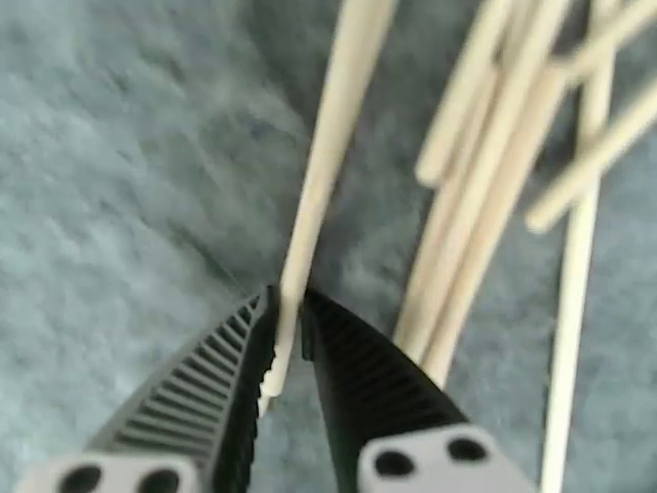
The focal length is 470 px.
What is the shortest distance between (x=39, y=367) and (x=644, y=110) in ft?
0.51

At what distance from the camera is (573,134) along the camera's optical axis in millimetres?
98

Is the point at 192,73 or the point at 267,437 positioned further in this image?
the point at 267,437

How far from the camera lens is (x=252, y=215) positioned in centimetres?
10.5

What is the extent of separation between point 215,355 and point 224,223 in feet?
0.10

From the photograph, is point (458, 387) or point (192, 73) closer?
point (192, 73)

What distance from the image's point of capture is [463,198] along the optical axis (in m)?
0.10

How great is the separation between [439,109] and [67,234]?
0.09 m

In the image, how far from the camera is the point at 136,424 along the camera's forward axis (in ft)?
0.27

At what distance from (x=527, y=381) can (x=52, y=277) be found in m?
0.12

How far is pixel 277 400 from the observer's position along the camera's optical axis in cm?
13.0

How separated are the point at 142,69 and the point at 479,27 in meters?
0.06

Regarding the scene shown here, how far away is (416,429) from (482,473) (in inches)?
0.57

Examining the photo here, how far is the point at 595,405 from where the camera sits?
128 millimetres

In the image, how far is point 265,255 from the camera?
4.32 inches

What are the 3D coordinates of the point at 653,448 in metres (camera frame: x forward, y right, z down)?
(0.135, 0.098, 0.060)

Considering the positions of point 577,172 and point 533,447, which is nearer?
point 577,172

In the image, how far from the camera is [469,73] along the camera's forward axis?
9.0 centimetres

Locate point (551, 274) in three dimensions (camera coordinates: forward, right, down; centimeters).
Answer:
(11.0, 5.5, 0.7)

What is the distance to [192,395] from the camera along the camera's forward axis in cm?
8.8

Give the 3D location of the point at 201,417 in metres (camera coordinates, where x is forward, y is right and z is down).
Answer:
(0.084, -0.021, 0.031)
